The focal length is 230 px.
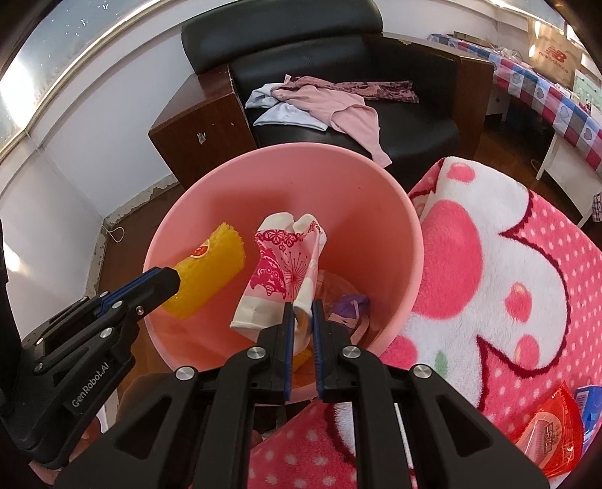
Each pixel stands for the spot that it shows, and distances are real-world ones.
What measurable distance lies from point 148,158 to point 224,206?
118.5cm

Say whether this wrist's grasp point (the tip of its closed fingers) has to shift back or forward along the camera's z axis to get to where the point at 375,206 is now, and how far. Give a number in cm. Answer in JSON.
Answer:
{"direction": "forward", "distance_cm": 6.5}

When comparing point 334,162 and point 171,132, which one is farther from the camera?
point 171,132

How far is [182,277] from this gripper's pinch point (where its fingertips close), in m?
0.08

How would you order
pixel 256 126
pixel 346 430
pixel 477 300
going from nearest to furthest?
pixel 346 430, pixel 477 300, pixel 256 126

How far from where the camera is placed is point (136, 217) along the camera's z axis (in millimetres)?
1154

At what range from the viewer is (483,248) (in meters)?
0.14

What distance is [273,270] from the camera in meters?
0.14

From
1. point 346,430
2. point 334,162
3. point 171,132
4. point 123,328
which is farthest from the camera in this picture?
point 171,132

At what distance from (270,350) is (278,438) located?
0.309 feet

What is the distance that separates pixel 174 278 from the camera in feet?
0.44

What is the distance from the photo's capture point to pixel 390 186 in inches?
6.35

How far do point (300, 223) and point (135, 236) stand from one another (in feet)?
4.23

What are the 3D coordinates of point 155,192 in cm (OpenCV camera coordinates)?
(-89.7, -33.8, 118.7)

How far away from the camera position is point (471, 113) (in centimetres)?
46.3

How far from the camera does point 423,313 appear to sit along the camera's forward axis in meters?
0.13

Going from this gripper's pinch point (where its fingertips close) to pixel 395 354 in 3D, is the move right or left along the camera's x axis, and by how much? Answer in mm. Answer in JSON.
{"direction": "right", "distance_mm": 54}

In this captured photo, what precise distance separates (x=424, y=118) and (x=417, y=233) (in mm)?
553

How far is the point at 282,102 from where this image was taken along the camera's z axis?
607 millimetres

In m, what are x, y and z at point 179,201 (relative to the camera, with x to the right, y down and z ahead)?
(-0.123, -0.047, 0.208)

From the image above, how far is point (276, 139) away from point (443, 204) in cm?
46.0

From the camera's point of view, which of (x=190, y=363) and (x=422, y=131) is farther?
(x=422, y=131)

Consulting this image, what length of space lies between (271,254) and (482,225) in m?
0.17

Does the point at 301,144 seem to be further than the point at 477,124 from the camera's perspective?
No

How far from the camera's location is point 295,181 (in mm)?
241

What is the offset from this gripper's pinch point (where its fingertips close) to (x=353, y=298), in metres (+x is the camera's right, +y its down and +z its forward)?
(0.070, 0.034, 0.183)

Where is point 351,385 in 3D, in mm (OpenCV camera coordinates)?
(17, 47, 68)
